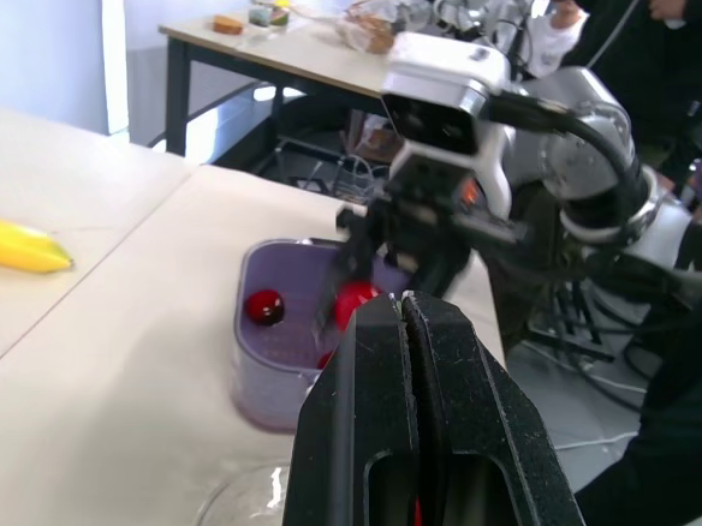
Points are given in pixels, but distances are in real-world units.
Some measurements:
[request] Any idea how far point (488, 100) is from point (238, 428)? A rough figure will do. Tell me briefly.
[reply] That's roughly 0.26 m.
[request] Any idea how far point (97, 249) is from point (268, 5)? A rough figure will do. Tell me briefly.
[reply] That's roughly 1.12 m.
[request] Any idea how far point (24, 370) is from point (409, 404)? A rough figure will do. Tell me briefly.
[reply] That's roughly 0.35 m.
